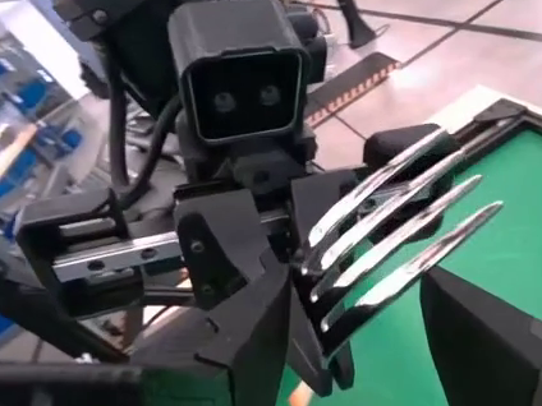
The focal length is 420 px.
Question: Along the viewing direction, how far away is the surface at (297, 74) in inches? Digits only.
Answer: 6.6

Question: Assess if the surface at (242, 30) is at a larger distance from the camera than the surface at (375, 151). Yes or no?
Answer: no

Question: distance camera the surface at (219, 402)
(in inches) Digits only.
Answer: 2.1

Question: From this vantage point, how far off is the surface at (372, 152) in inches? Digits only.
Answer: 8.4

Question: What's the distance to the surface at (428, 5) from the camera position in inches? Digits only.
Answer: 142.7

